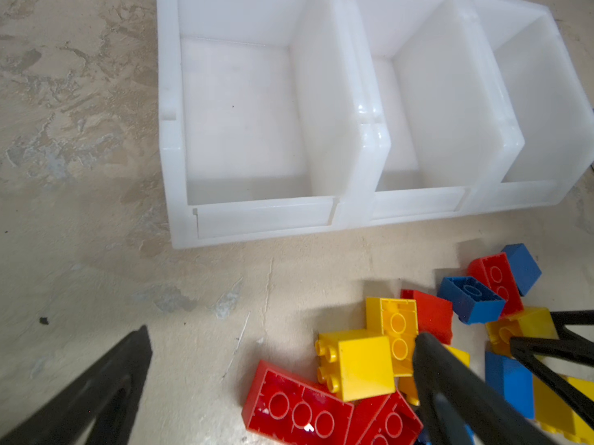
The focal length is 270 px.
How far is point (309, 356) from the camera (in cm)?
20.2
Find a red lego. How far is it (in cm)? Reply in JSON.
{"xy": [291, 410], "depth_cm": 17.1}
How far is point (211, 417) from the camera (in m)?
0.175
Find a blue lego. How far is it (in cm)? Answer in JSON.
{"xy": [478, 306], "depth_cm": 21.3}
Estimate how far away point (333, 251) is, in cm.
22.7
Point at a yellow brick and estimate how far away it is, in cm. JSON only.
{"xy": [356, 369], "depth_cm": 17.9}
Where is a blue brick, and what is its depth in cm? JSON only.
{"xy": [508, 376], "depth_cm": 22.6}
